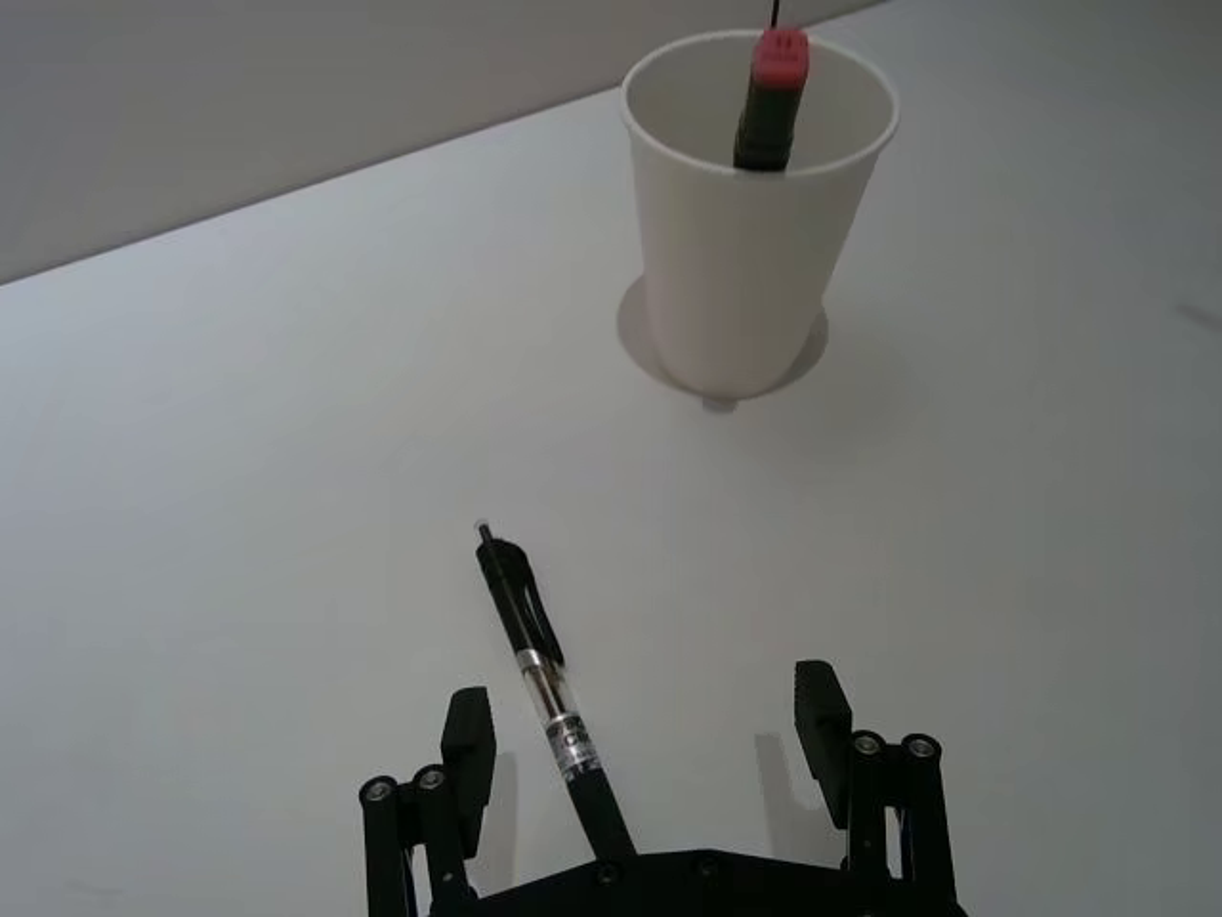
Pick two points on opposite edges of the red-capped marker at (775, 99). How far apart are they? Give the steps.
Actual size ≈ 1.2 cm
Edge pixels: (748, 94), (797, 104)
Size in pixels = √((797 - 748)² + (104 - 94)²) = 50 px
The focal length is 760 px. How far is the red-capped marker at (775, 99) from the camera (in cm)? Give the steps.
Depth = focal length × actual size / size in pixels = 760 × 1.2 / 50 = 18.2 cm
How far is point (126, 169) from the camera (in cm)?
35.4
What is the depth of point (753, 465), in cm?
29.1
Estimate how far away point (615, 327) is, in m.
0.332
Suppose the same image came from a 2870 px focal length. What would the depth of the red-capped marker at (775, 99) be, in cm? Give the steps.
Depth = focal length × actual size / size in pixels = 2870 × 1.2 / 50 = 68.9 cm
